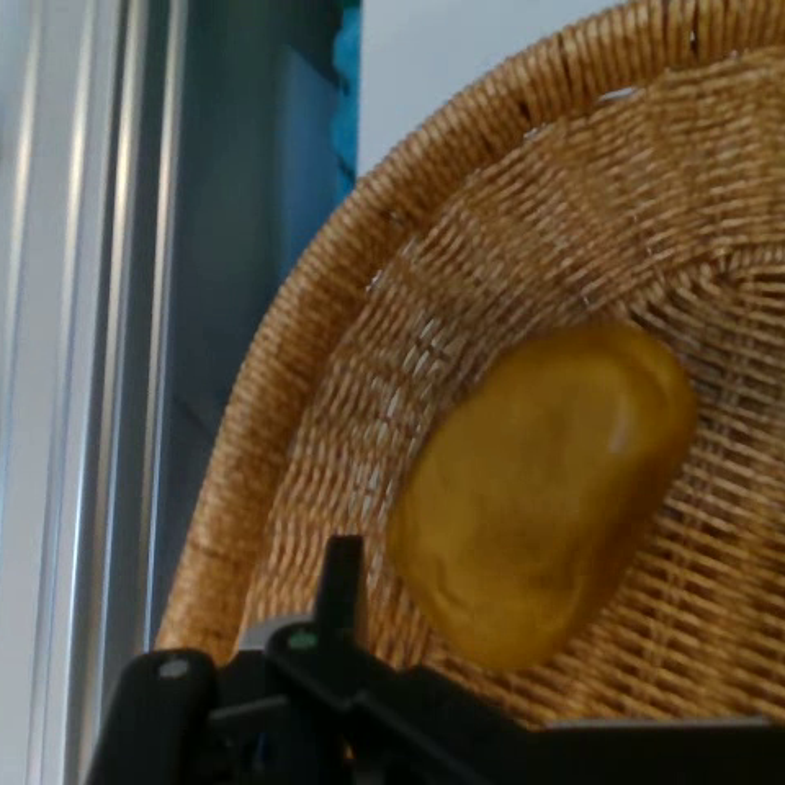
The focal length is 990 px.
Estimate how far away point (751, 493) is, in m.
0.26
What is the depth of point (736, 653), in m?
0.25
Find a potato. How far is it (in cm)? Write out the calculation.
Pixel: (545, 491)
Edges: (445, 639), (634, 329)
Size in pixels = √((634 − 445)² + (639 − 329)²) = 363 px
Actual size ≈ 8.7 cm
Distance = focal length × actual size / size in pixels = 990 × 8.7 / 363 = 23.7 cm
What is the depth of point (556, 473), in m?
0.23
